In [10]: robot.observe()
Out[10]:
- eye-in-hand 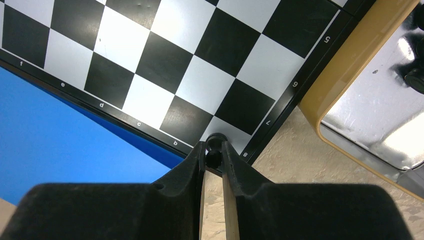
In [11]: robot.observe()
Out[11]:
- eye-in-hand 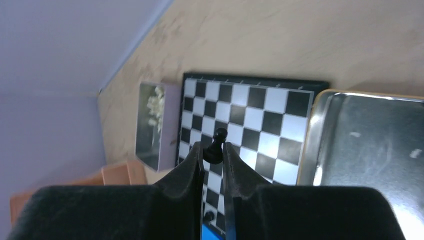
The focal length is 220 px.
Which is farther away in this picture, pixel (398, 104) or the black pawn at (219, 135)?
pixel (398, 104)

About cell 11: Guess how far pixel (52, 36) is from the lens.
54.3 cm

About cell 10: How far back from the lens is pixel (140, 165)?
18.3 cm

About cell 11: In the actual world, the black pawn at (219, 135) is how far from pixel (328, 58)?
20.2 cm

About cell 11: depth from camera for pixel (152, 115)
54.3 cm

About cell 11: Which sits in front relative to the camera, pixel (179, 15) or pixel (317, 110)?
pixel (317, 110)

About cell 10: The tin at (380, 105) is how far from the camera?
15.4 cm

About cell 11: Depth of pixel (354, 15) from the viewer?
24.2 cm

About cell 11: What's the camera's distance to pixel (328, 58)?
26.3 cm

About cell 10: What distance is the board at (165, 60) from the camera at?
14.5 cm

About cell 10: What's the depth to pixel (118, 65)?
15.0 cm

